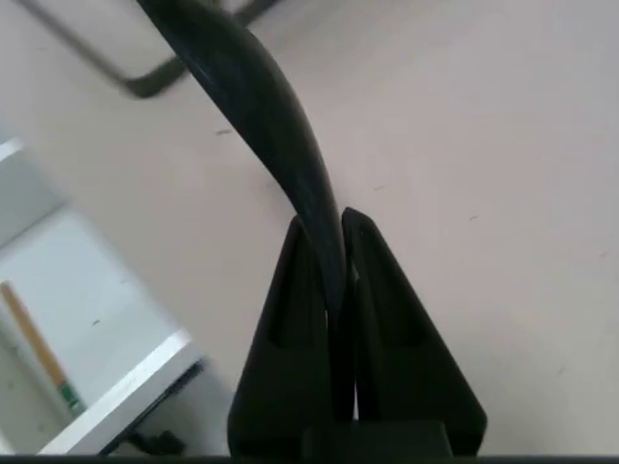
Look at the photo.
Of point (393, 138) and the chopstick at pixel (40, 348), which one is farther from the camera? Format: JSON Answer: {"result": "chopstick at pixel (40, 348)"}
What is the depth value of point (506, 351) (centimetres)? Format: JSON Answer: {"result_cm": 17.0}
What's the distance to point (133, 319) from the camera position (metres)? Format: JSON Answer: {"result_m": 0.550}
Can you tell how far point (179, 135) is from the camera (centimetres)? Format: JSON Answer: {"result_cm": 19.0}
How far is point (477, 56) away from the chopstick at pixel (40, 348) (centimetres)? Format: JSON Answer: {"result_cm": 58.6}
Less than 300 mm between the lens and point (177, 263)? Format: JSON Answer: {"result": true}
